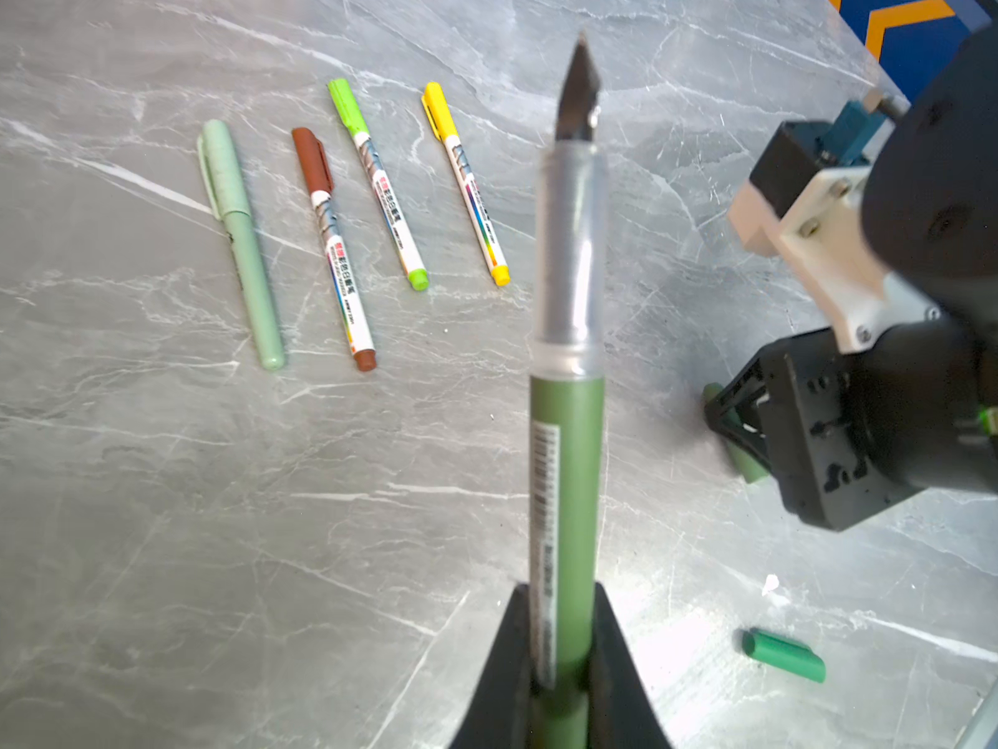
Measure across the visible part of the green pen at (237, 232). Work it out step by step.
Actual span ≈ 13.7 cm
Edge pixels: (207, 121), (274, 370)
Span in the image = √((274 - 207)² + (370 - 121)²) = 258 px
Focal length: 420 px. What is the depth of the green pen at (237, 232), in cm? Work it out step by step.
Distance = focal length × actual span / span in the image = 420 × 13.7 / 258 = 22.3 cm
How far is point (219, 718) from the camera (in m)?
0.157
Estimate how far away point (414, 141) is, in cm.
26.9
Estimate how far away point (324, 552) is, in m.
0.183
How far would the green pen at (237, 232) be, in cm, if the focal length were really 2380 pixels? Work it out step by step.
Distance = focal length × actual span / span in the image = 2380 × 13.7 / 258 = 126.4 cm
